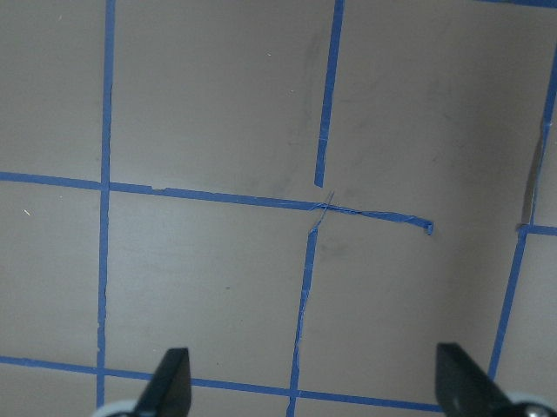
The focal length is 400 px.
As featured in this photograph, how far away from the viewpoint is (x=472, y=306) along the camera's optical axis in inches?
18.91

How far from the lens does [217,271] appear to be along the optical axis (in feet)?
1.590

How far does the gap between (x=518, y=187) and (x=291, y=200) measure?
255mm

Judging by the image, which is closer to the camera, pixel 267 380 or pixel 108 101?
pixel 108 101

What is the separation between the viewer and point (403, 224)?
465 mm

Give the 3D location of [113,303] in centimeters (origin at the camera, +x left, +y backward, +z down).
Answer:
(20.5, -49.8, 11.7)

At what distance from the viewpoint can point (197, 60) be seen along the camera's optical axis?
44.0 centimetres

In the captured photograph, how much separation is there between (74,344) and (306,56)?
450 mm

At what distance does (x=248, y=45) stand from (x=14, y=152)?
0.296 m

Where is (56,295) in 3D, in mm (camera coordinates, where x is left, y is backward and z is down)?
(277, -499, 108)

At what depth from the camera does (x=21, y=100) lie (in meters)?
0.454

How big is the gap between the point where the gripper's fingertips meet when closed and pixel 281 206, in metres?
0.312

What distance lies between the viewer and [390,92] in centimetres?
43.9

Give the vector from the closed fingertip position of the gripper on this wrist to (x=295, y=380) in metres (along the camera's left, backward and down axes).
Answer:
(-0.007, -0.347, 0.158)

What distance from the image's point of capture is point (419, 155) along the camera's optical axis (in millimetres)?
450

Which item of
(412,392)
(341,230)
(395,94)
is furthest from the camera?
(412,392)

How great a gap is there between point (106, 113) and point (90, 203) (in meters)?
0.107

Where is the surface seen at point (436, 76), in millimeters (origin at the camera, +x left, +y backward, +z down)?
(-167, -434, -143)

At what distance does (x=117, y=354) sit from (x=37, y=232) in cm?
18.1

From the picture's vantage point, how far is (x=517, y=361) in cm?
49.1

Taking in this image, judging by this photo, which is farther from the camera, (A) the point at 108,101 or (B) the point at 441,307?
(B) the point at 441,307

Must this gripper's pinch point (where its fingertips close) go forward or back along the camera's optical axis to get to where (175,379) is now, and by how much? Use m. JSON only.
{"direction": "back", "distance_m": 0.035}

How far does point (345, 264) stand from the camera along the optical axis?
47.7 centimetres

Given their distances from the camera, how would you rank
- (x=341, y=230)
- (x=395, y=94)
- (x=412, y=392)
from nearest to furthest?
(x=395, y=94), (x=341, y=230), (x=412, y=392)

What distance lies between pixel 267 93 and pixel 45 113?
252mm

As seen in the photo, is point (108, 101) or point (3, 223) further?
point (3, 223)

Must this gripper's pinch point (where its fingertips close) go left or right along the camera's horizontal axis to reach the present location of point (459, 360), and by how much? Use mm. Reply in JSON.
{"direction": "right", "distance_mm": 45}
